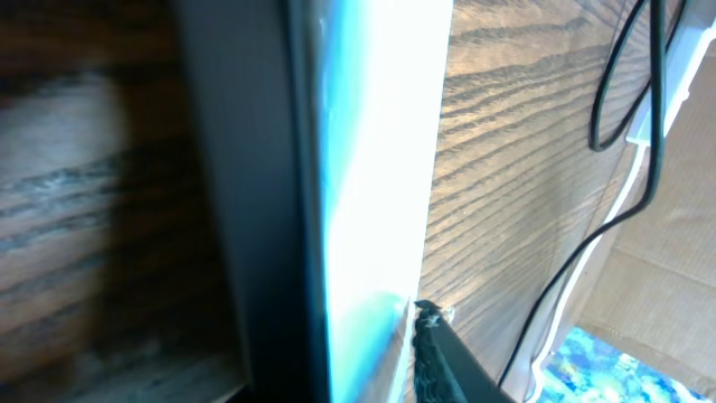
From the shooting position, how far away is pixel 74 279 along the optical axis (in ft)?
0.166

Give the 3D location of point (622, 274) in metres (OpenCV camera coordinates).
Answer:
(0.556, 0.153, 0.760)

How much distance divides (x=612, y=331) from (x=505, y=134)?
0.890 meters

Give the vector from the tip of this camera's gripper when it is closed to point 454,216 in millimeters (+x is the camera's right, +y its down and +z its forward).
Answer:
(36, -28, 39)

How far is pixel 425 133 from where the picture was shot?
0.092m

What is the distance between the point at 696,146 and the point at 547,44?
2.407ft

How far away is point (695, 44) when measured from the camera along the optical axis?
30.2 cm

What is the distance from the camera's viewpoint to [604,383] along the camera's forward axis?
0.842m

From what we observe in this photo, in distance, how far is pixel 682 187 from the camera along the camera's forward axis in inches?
26.22

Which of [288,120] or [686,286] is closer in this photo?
[288,120]

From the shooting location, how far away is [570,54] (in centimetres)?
15.9

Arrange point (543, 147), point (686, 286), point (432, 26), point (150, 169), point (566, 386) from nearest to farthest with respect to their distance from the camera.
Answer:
point (150, 169) < point (432, 26) < point (543, 147) < point (686, 286) < point (566, 386)

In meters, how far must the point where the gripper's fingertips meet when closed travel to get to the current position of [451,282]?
0.075

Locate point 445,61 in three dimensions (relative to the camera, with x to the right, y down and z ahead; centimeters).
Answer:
(2.3, -3.7, 9.4)

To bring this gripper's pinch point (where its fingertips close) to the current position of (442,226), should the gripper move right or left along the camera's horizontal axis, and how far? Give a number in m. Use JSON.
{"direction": "right", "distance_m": 0.031}

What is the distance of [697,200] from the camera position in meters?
0.658

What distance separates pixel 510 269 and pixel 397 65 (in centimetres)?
18.6

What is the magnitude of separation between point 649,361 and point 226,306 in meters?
1.001

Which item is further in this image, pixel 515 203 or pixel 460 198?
pixel 515 203

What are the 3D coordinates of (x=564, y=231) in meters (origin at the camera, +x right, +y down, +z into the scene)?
(0.172, 0.024, 0.303)

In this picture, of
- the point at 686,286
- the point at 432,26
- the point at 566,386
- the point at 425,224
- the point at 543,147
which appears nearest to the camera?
the point at 432,26

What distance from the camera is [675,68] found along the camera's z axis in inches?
12.20

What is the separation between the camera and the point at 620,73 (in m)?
0.239

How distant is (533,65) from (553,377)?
100.9cm

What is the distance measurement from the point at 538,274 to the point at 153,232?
0.990 ft

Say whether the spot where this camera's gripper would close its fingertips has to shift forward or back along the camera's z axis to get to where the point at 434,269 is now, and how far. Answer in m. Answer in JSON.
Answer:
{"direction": "forward", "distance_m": 0.044}
